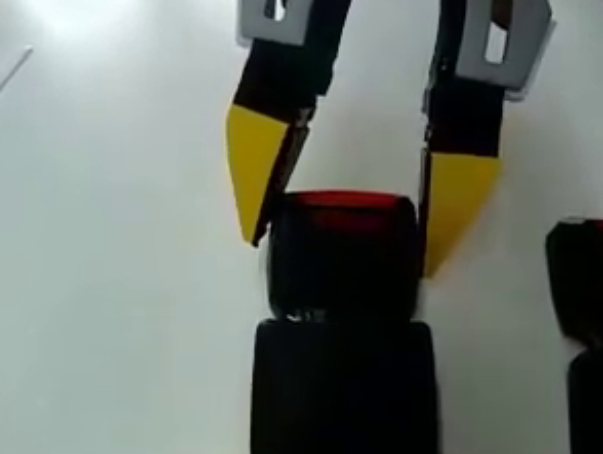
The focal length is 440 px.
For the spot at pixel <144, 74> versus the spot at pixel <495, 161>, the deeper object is the spot at pixel <144, 74>.
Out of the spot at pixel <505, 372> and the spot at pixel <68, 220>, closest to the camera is the spot at pixel <505, 372>.
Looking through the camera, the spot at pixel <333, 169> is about 187 millimetres away.
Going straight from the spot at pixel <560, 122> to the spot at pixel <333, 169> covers 134 millimetres.
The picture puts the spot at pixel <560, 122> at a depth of 205 millimetres.
